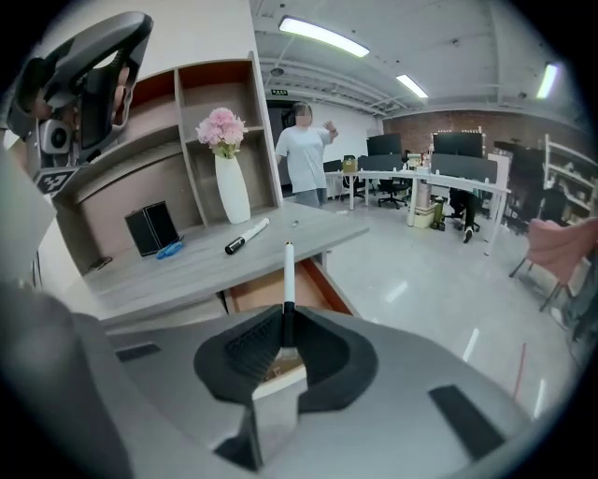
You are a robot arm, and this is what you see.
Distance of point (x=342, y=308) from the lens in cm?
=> around 22.8 cm
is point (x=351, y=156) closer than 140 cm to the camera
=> no
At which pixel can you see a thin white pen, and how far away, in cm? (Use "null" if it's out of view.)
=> (x=288, y=272), 12.4 cm
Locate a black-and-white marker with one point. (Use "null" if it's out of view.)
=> (x=246, y=236)
